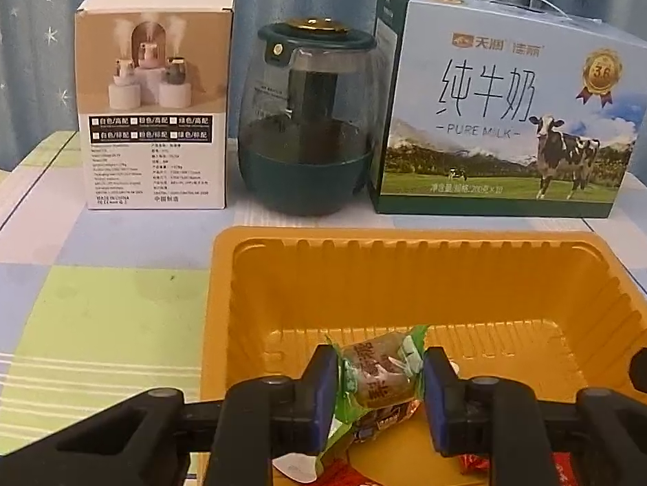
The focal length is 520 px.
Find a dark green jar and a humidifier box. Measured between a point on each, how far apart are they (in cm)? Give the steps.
Dark green jar: at (310, 109), depth ≈ 41.0 cm
Humidifier box: at (149, 49), depth ≈ 36.3 cm
Difference in the image plane ≈ 13.5 cm
Depth difference = 41.0 - 36.3 = 4.7 cm
Straight-line distance = √(difference in the image plane² + depth difference²) = √(13.5² + 4.7²) = 14.3 cm
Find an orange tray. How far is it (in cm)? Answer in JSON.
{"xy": [542, 311], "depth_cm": 37.2}
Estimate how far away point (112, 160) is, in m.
0.403
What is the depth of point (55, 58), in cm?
72.5
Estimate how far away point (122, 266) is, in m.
0.364
